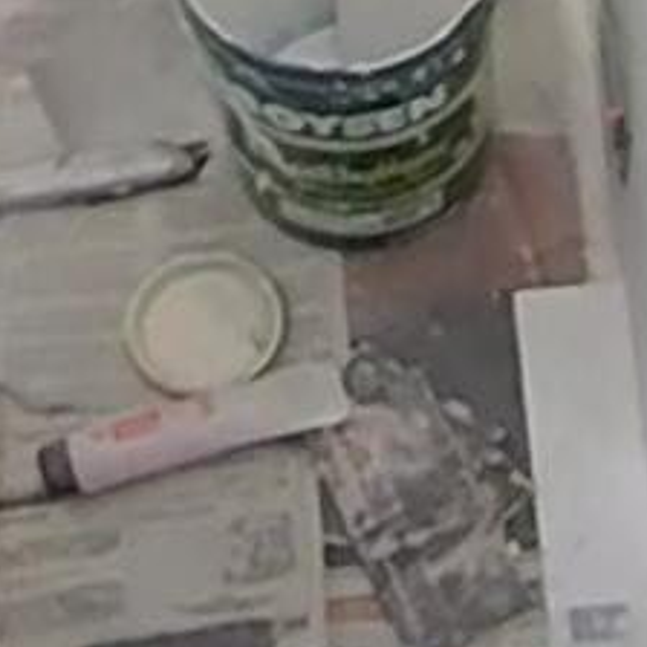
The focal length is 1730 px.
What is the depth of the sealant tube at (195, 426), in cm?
101.1
